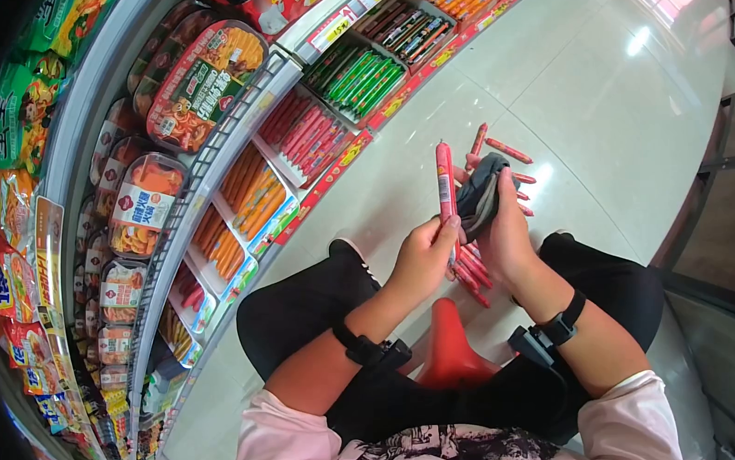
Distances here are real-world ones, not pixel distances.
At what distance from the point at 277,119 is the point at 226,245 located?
41.2 cm

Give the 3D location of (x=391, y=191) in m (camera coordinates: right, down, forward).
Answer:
(0.074, -0.121, 0.900)

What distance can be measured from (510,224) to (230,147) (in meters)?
0.449

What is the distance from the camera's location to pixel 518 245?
0.288 metres

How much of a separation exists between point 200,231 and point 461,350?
2.843 feet

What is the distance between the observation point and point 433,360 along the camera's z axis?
0.626m

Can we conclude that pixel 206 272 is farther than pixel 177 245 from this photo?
Yes

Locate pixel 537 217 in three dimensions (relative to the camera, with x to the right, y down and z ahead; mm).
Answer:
(540, -40, 798)

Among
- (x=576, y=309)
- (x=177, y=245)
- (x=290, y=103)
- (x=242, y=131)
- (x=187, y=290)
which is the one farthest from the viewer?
(x=187, y=290)

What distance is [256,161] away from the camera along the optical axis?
75.8 cm

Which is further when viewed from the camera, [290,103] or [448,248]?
[290,103]

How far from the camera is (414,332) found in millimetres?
901

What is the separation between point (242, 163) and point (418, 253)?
0.644 metres

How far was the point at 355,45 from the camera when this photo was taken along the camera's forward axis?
0.654 metres

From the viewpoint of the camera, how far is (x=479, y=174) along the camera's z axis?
341 mm

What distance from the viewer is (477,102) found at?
2.649 feet

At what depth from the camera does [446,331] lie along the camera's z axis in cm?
71.6

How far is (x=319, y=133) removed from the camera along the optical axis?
28.78 inches

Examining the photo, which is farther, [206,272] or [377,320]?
[206,272]

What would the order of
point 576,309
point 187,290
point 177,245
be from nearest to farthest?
point 576,309
point 177,245
point 187,290

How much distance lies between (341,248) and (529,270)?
679 mm

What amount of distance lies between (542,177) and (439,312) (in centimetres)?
54.8

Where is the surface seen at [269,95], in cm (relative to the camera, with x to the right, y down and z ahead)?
(-16.9, -21.9, 41.6)
